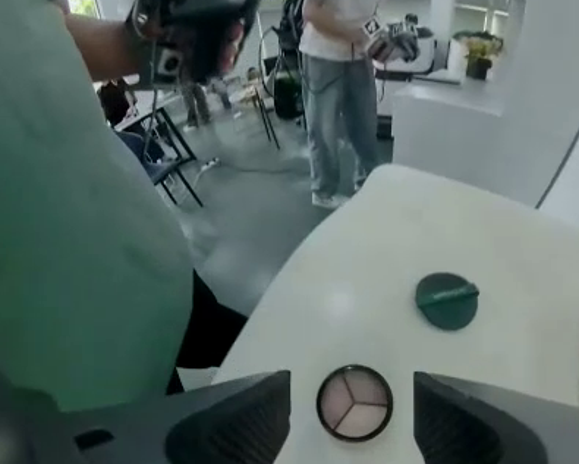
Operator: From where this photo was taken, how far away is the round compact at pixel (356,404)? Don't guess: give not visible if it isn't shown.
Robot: 4.6 inches.
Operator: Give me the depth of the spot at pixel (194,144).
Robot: 102.0 inches.
